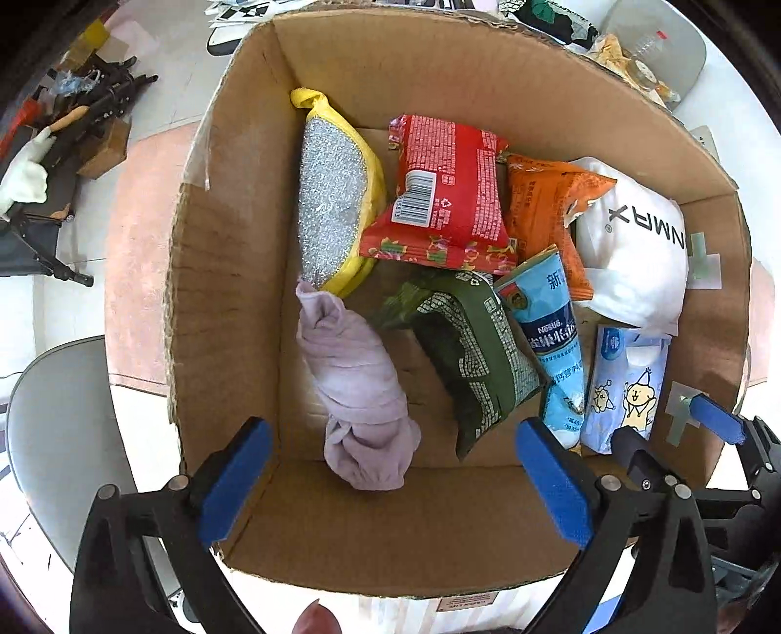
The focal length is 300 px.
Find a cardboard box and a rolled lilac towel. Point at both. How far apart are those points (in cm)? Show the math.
Cardboard box: pixel (225, 273), depth: about 11.0 cm
Rolled lilac towel: pixel (359, 386), depth: about 15.3 cm
Offset across the image: about 7.4 cm
Depth offset = 15.3 - 11.0 = 4.3 cm
Total distance = sqrt(offset across the image^2 + depth offset^2) = sqrt(7.4^2 + 4.3^2) = 8.6 cm
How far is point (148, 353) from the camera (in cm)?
18.9
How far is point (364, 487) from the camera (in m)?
0.151
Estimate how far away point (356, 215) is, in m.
0.148
